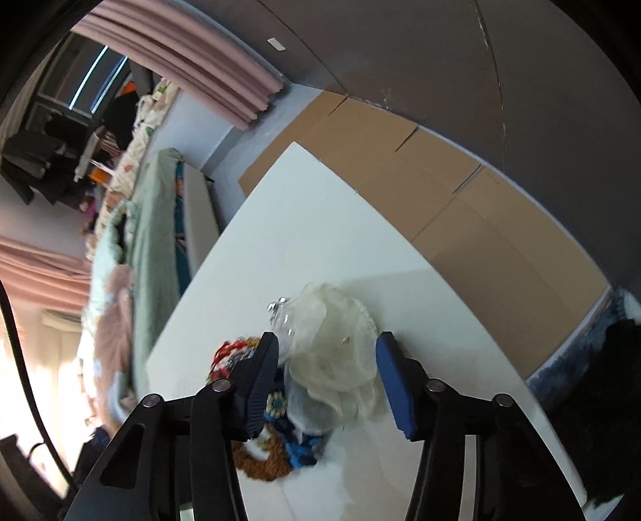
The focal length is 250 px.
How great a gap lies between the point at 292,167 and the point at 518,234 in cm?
53.3

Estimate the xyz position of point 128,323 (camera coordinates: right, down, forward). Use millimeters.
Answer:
(-487, 117, 465)

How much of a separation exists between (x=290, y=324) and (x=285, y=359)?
2.2 centimetres

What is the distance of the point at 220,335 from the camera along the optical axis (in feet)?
0.69

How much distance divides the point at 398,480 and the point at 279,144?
1.28 m

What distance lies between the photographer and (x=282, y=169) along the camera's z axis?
0.692 feet

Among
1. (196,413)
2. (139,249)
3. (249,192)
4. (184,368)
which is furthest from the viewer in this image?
(249,192)

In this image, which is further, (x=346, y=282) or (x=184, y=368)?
(x=184, y=368)

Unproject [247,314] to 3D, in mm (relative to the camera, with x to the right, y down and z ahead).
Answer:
(-62, 31, 194)

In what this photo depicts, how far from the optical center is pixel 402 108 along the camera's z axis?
2.132ft

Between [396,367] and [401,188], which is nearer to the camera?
[396,367]

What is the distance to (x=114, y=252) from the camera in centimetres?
63.6

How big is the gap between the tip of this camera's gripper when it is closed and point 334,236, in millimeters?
68

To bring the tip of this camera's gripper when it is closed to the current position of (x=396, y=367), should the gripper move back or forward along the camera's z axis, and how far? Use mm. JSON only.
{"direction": "back", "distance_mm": 44}

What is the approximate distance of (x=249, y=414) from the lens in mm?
68

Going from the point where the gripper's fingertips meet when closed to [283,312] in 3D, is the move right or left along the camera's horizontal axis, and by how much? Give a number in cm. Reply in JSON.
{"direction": "left", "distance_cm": 2.7}

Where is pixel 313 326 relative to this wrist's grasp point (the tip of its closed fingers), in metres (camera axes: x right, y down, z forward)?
(-0.007, -0.010, 0.001)

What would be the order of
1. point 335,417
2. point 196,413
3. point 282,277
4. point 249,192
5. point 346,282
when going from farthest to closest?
point 249,192 → point 282,277 → point 346,282 → point 335,417 → point 196,413

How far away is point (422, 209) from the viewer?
1.955 ft

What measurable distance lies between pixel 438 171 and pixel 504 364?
64.9 centimetres

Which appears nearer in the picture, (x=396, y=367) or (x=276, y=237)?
(x=396, y=367)

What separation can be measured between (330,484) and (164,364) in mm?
290

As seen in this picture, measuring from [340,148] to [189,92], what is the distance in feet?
3.19

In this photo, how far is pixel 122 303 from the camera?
511 mm

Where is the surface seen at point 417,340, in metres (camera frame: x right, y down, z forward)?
(0.045, 0.031, 0.110)

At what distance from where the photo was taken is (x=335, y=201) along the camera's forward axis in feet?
0.53

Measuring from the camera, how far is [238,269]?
0.22 m
